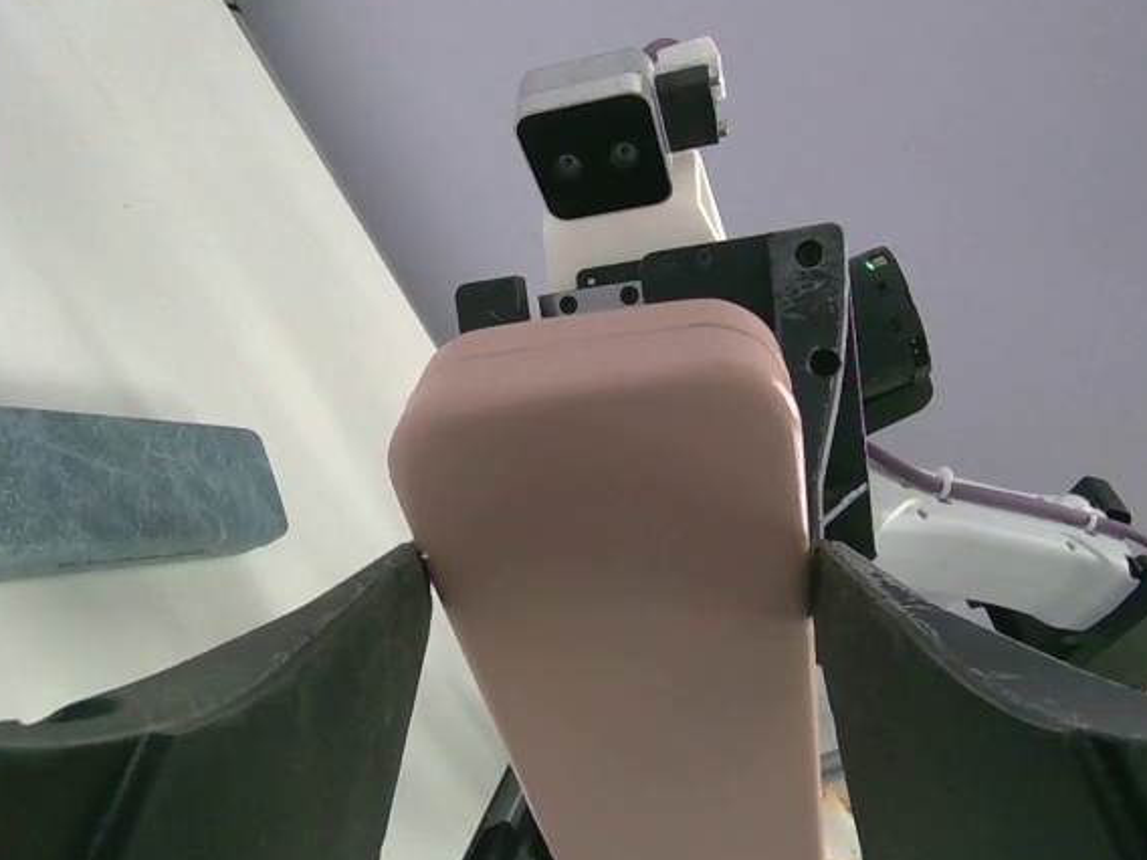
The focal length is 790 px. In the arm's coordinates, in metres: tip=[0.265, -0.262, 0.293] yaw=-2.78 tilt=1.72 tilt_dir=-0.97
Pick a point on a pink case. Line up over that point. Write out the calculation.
Pink case: at (598, 467)
Spot straight below the gripper: (621, 558)
Offset right in the picture ≈ -0.023 m
Offset up in the picture ≈ -0.006 m, ignoring height (the point only appears above the landing spot because of the viewpoint)
Picture right, in the arm's axes = (cos(yaw), sin(yaw)) = (cos(-2.78), sin(-2.78)) = (-0.935, -0.354)
Picture up, in the arm's axes = (-sin(yaw), cos(yaw)) = (0.354, -0.935)
Move = offset right × picture right + offset up × picture up = -0.023 × (-0.935, -0.354) + (-0.006) × (0.354, -0.935) = (0.019, 0.014) m
Target = tip + move = (0.265, -0.262) + (0.019, 0.014) = (0.284, -0.248) m
Length of the move = √(0.019² + 0.014²) = 0.024 m
Lined up to begin with (within 0.02 m)? 0.024 ≥ 0.02, so no
